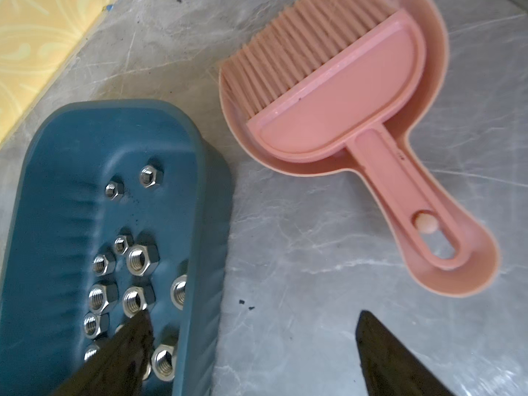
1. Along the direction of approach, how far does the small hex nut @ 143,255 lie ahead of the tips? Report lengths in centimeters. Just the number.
11.3
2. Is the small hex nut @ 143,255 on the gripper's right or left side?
left
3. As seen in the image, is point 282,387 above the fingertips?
no
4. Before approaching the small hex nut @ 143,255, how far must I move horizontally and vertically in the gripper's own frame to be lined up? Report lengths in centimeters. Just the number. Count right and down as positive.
(-9.7, 7.1)
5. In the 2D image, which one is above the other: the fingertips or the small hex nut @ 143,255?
the small hex nut @ 143,255
